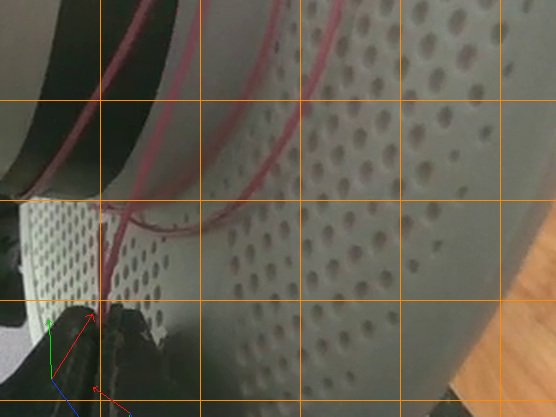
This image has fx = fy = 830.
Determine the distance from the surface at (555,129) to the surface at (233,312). They're about 2 inches apart.
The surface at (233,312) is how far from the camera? The surface at (233,312) sits about 5 inches away.
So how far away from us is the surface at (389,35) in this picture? 4 inches or so.
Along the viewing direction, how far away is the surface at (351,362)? Estimated at 4 inches.
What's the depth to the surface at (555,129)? It's 3 inches away.
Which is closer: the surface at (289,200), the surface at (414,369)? The surface at (414,369) is in front.
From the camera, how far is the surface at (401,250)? That's 4 inches.
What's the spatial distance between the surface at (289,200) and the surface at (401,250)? About 1 inch, straight-line.
